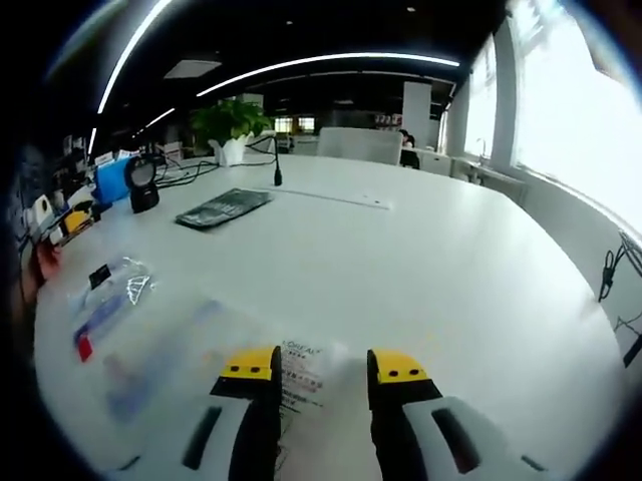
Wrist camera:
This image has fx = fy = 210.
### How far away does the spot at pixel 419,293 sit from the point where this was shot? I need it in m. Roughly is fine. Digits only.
0.18

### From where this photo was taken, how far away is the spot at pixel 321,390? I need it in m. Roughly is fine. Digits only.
0.10

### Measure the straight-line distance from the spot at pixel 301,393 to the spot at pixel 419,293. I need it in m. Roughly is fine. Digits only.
0.13

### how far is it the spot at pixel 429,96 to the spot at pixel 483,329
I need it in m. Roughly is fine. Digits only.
5.62

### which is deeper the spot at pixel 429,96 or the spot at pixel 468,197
spot at pixel 429,96

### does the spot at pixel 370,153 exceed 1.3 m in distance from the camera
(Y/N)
N

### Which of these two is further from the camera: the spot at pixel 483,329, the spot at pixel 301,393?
spot at pixel 483,329

